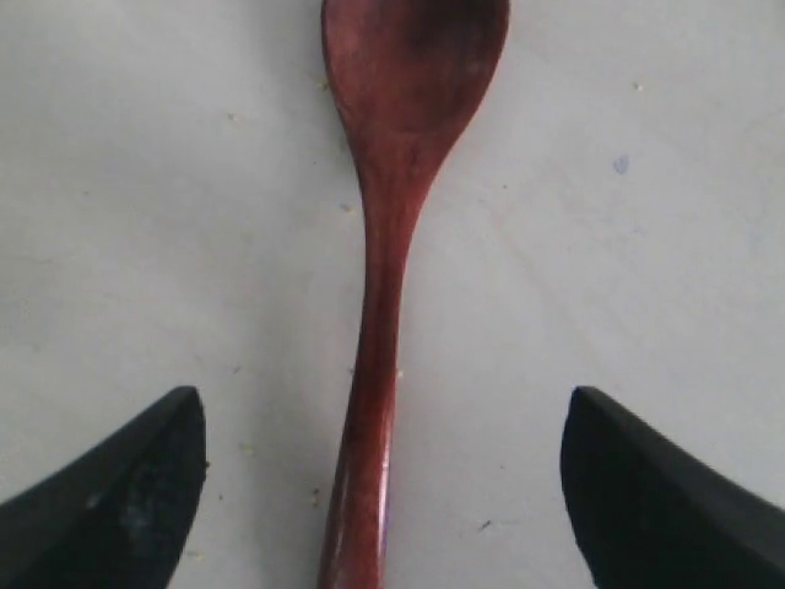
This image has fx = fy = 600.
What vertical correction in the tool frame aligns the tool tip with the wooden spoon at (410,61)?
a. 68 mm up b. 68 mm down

a. 68 mm up

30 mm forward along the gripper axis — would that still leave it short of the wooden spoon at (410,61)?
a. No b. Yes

b. Yes

